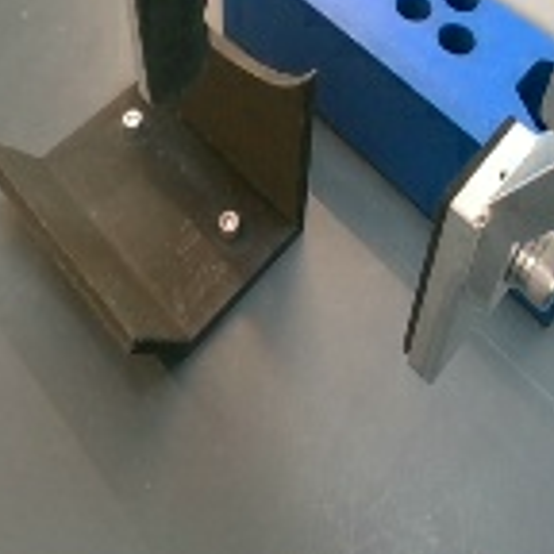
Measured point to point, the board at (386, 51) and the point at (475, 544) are 17.2 centimeters apart.
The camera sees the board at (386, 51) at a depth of 29.2 centimeters.
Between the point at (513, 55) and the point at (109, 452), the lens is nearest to the point at (109, 452).
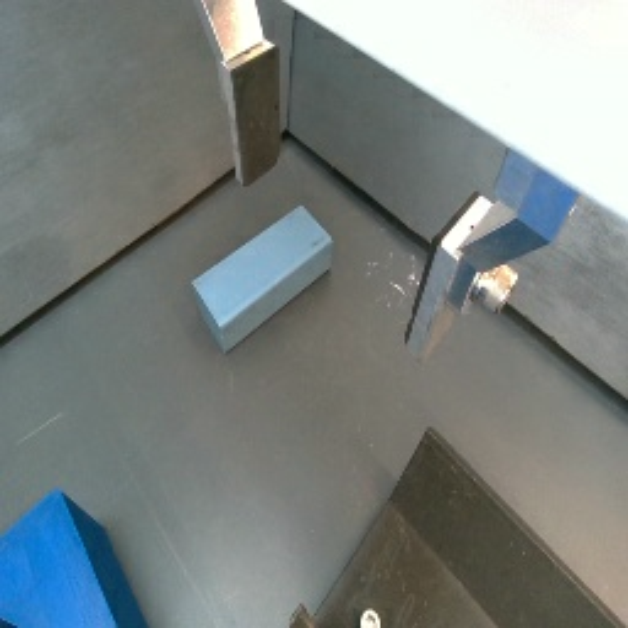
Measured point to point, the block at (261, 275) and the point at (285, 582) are 14.9 centimeters apart.
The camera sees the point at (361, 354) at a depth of 27.5 centimeters.
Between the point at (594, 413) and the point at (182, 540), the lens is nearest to the point at (182, 540).
